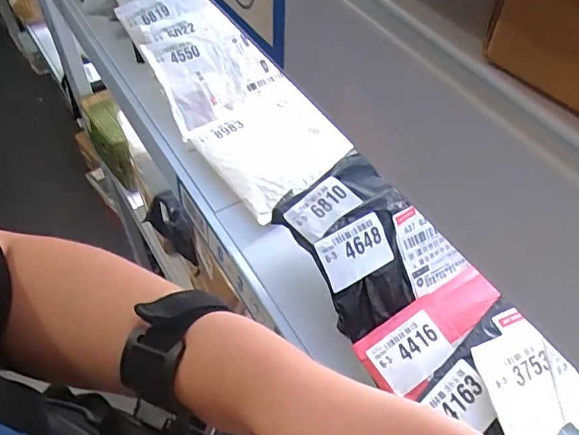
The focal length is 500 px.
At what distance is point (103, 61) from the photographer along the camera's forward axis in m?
0.657

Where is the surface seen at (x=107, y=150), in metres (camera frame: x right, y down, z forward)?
(-0.381, -0.140, 1.041)

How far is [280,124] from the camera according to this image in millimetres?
526

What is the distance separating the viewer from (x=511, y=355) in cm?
32.8

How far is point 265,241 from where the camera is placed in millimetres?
468

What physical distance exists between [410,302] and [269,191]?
0.576ft

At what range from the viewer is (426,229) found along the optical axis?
0.395 metres

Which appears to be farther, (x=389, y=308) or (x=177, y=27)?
(x=177, y=27)

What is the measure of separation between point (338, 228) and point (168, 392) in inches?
6.66

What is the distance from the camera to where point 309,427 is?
205 mm

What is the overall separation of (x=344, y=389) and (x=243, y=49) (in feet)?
1.546

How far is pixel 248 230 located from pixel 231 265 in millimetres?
39

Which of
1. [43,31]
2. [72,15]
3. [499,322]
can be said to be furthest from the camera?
[43,31]

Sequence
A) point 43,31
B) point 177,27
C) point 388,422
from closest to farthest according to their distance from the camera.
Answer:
point 388,422, point 177,27, point 43,31

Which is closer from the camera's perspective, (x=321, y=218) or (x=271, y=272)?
(x=321, y=218)

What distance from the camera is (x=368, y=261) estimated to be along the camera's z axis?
1.209 feet

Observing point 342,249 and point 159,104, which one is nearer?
point 342,249

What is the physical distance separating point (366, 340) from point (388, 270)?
5.5 centimetres

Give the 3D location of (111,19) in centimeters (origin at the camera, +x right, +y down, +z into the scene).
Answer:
(-24.1, -26.7, 66.9)

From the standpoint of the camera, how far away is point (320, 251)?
35.3 centimetres

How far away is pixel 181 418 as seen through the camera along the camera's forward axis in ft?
0.863

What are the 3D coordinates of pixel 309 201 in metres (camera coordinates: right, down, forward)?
(0.016, -0.013, 0.410)
